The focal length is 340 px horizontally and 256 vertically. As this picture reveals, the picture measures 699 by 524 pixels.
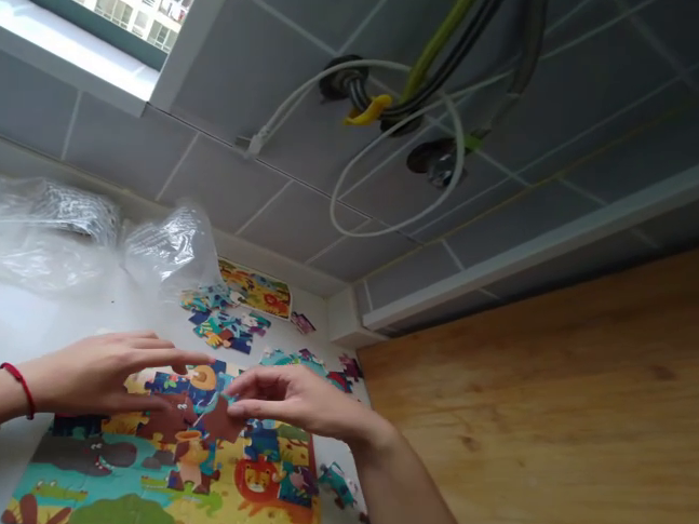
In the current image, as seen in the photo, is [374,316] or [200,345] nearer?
[200,345]

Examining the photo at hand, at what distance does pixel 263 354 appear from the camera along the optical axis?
18.51 inches

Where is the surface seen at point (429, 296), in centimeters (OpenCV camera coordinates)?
(10.8, 6.9, 57.7)

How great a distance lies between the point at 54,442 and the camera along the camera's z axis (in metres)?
0.198

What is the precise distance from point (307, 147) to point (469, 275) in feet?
1.027

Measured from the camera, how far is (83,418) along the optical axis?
22.8 cm

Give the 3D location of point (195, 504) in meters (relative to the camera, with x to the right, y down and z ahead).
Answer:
(-0.127, 0.298, 0.253)

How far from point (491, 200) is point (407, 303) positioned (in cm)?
22.1

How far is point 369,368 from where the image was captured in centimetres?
60.6

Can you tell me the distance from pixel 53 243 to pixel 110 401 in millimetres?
296

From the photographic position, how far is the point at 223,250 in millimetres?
575

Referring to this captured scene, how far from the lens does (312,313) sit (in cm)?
63.7

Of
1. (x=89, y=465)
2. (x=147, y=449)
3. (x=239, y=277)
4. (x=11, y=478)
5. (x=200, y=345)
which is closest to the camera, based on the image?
(x=11, y=478)

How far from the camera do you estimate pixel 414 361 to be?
561mm

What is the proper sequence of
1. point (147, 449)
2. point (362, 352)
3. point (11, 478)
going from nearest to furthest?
point (11, 478) → point (147, 449) → point (362, 352)

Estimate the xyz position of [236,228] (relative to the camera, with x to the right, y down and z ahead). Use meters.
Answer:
(-0.177, -0.078, 0.551)

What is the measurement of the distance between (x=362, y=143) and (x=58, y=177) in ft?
1.349

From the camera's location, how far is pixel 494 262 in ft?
1.795

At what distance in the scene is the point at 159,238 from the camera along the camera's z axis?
1.214 ft

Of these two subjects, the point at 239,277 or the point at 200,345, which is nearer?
the point at 200,345

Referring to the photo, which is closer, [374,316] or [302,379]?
[302,379]

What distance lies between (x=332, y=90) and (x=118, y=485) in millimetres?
569

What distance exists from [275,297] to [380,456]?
0.358 meters
